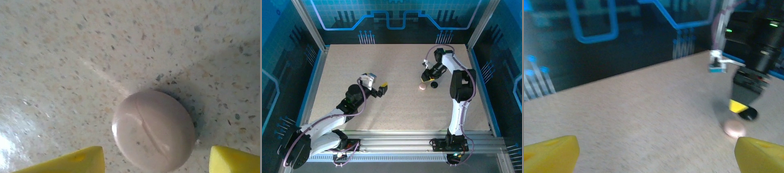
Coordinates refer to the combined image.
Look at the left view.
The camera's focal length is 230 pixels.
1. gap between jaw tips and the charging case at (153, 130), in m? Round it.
My estimate: 0.03 meters.
